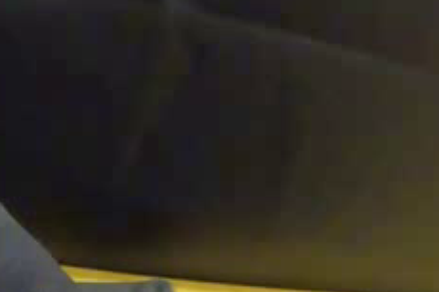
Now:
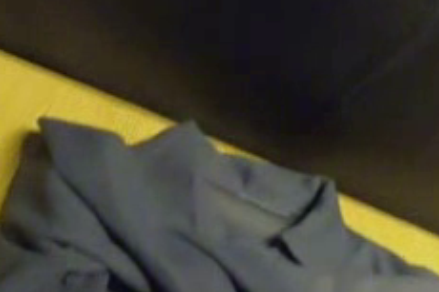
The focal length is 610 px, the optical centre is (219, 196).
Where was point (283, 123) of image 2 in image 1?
[61, 226]
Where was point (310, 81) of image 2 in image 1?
[52, 167]
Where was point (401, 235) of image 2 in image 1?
out of view
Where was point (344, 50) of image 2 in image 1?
[66, 113]
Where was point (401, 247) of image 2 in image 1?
out of view
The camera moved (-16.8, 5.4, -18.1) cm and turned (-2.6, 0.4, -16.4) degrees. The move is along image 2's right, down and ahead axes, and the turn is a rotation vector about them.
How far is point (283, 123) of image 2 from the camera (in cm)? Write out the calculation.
Same point in image 1: (61, 226)
Lens distortion: too large to triangulate
Estimated depth ≈ 57.4 cm
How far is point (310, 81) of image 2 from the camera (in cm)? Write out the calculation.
Same point in image 1: (52, 167)
Lens distortion: too large to triangulate
Estimated depth ≈ 52.5 cm
